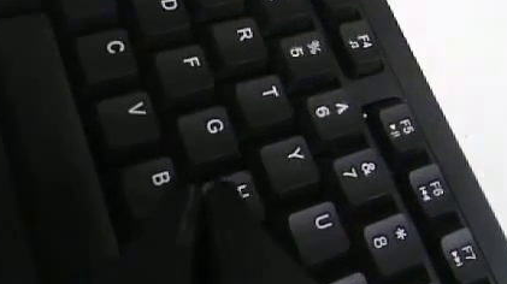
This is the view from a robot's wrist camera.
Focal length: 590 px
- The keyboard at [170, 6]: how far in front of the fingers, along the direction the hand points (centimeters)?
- 6.7 cm more.
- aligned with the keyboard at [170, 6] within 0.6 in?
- nope
